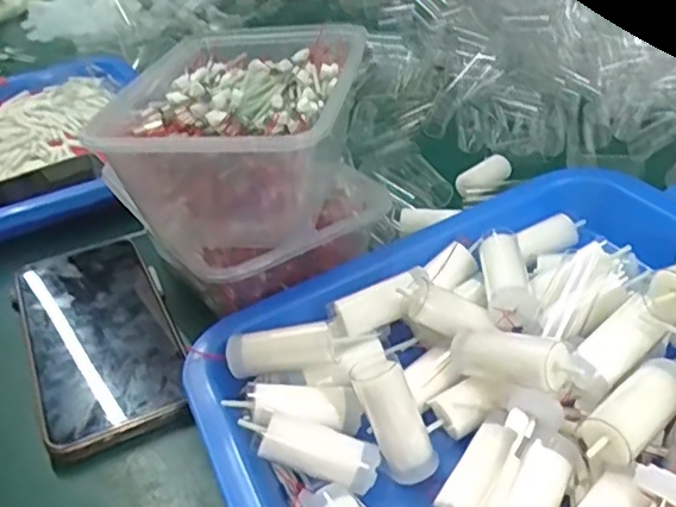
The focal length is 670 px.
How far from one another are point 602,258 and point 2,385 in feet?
1.072

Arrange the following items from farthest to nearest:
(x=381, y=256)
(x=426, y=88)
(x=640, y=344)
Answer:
1. (x=426, y=88)
2. (x=381, y=256)
3. (x=640, y=344)

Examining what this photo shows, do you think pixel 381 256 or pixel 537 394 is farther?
pixel 381 256

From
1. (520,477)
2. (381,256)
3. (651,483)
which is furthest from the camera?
(381,256)

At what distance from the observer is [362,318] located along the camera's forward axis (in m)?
0.321

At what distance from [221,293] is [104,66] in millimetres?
473

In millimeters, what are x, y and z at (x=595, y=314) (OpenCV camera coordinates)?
(112, 27, 290)

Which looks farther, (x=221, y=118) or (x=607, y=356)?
(x=221, y=118)

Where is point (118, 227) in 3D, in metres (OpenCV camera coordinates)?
(-0.159, -0.019, 0.484)

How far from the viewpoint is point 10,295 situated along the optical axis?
1.369 ft

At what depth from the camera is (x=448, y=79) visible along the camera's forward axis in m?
0.623

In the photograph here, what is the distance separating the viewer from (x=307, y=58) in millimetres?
388

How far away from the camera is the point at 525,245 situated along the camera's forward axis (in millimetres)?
350

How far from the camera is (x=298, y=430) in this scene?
28.0 cm

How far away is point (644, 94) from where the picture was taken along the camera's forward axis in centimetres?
55.2

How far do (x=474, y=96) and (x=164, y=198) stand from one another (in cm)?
33.6

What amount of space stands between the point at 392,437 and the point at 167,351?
0.142m

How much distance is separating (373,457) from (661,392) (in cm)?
11.4

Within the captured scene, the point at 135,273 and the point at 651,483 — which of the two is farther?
the point at 135,273

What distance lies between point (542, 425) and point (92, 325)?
0.815 ft

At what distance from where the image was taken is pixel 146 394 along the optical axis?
13.05 inches

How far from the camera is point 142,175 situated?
1.093ft

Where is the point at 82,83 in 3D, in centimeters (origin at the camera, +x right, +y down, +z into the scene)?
(-26.8, -17.8, 70.1)
